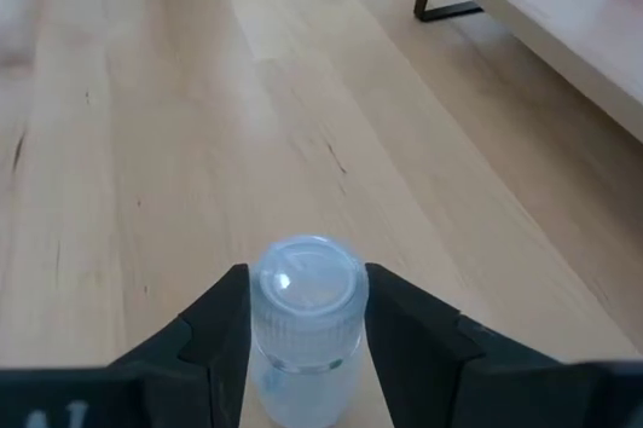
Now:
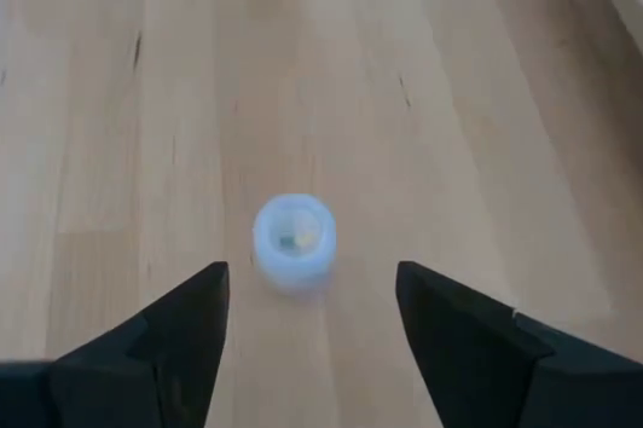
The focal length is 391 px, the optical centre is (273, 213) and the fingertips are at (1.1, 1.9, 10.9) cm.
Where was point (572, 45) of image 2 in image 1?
[495, 91]
